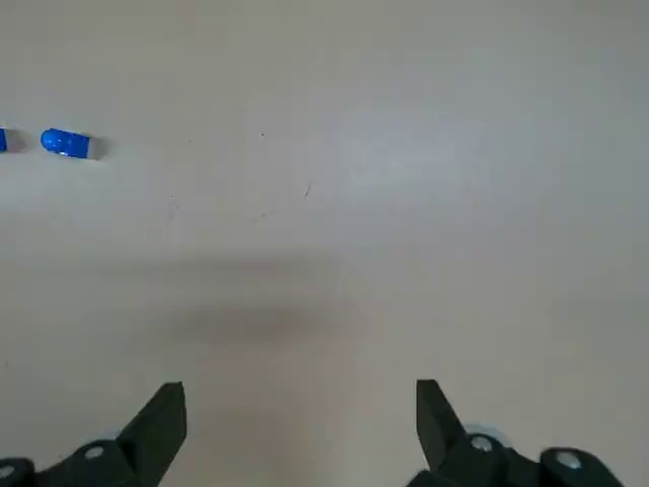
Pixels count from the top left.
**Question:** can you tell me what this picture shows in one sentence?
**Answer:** a pale, mostly bare surface seen from above, with a small shiny blue object at the upper left, part of another blue thing at the left edge, and two black gripper fingers at the bottom.

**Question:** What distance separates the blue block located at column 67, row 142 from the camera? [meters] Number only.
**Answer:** 0.494

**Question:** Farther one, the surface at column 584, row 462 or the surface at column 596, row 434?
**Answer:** surface at column 596, row 434

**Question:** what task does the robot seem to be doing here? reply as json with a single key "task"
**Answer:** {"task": "possibly getting ready to pick up a small object from a flat surface"}

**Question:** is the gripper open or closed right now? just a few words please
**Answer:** open, fingers wide apart

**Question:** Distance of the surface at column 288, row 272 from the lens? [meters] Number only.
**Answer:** 0.569

